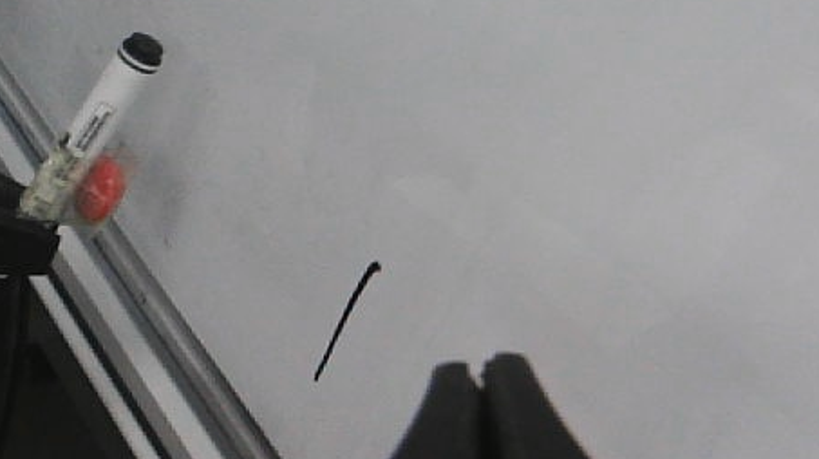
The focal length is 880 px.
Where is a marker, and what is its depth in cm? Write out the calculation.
Position in the image: (138, 58)
Edges: (33, 217), (151, 39)
Apparent size = sqrt((151 - 33)**2 + (217 - 39)**2) = 214 px
Actual size ~ 8.8 cm
Depth = focal length * actual size / apparent size = 880 * 8.8 / 214 = 36.2 cm
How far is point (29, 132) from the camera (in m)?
0.504
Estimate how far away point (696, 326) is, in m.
0.226
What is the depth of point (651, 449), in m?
0.242
